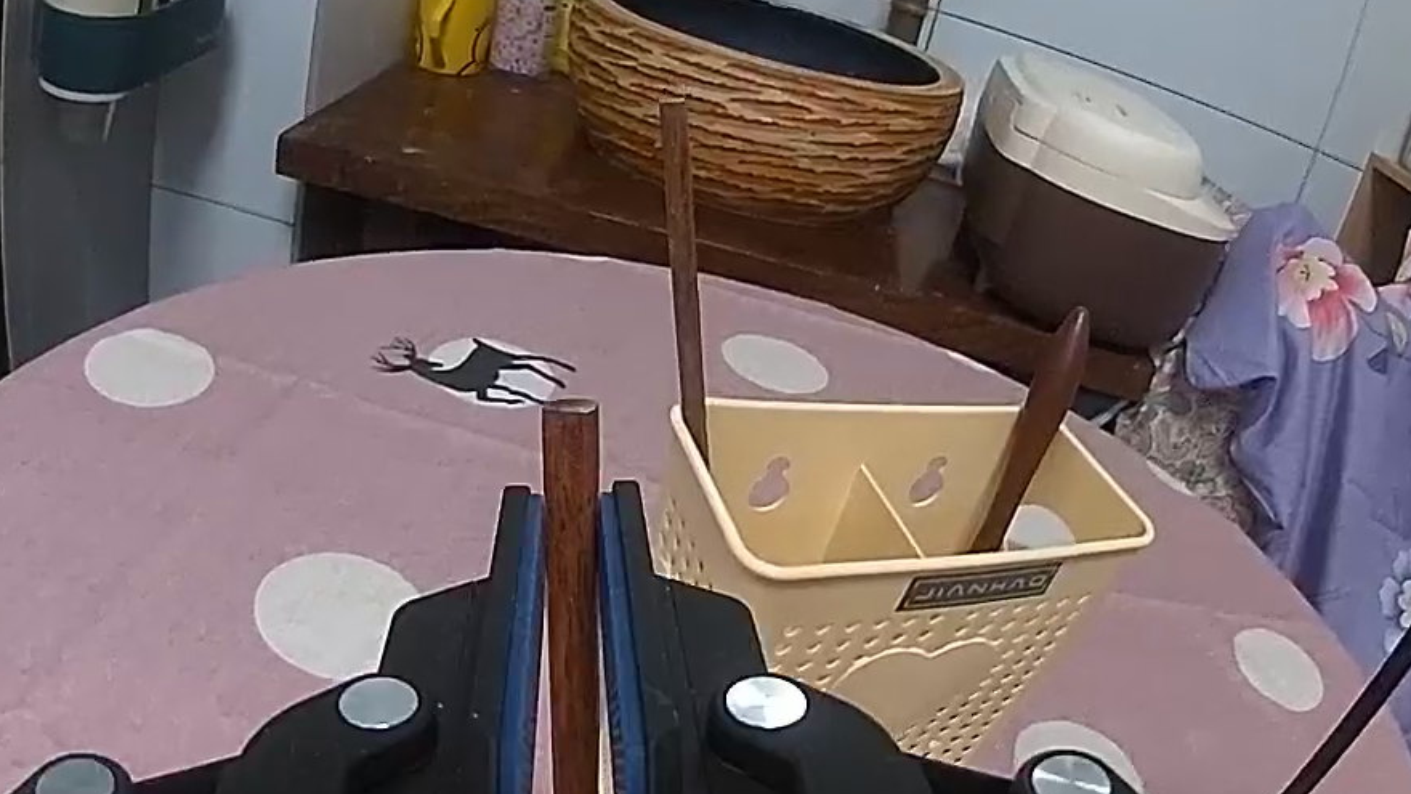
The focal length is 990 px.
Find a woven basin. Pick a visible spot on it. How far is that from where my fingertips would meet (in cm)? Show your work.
Where the fingertips would meet: at (569, 519), depth ≈ 13.1 cm
Woven basin: at (813, 117), depth ≈ 76.2 cm
Ahead = object depth - fingertip depth = 76.2 - 13.1 = 63.1 cm
Right of the fingertips ≈ 19.3 cm
Down from the fingertips ≈ -15.0 cm
Total distance = sqrt(ahead^2 + right^2 + down^2) = sqrt(63.1^2 + 19.3^2 + (-15.0)^2) = 67.7 cm
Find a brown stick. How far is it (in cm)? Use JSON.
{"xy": [565, 421], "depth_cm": 11.3}
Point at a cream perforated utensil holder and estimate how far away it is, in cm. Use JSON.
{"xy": [831, 515], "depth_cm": 29.7}
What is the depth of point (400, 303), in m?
0.597
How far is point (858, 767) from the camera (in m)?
0.072
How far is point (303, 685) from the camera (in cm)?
32.9
